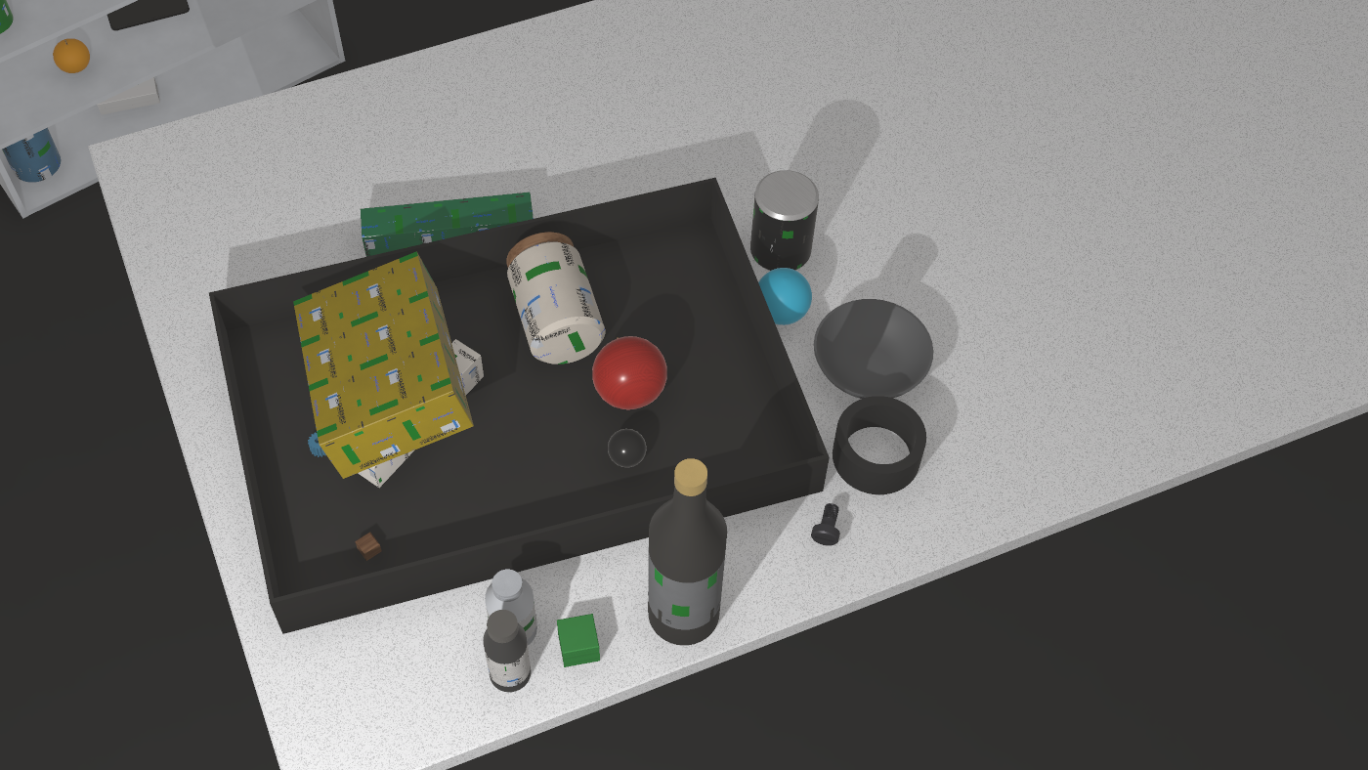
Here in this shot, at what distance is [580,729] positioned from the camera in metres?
2.63

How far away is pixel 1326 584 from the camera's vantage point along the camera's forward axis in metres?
2.79

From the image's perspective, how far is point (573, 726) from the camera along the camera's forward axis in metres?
2.63

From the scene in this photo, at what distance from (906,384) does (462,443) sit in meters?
0.51

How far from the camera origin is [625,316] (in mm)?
2009

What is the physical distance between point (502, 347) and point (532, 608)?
0.37m

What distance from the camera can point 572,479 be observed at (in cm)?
189.0

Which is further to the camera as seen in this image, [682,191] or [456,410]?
[682,191]

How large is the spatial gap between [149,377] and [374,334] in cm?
124.5

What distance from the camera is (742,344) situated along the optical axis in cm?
199.1

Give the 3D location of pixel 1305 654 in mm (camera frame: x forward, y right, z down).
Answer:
(2720, 990, 428)

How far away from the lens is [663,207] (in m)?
2.04

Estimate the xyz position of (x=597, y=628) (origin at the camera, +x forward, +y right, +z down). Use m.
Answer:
(1.798, -0.091, 0.256)

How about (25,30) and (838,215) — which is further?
(25,30)

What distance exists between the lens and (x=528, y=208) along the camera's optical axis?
2.04 m

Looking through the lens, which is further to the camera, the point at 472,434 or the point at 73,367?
the point at 73,367

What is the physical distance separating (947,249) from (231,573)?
3.008ft

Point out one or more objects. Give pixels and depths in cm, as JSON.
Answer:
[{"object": "box", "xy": [439, 220], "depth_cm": 203.0}, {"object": "ball", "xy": [786, 295], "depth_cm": 195.8}]
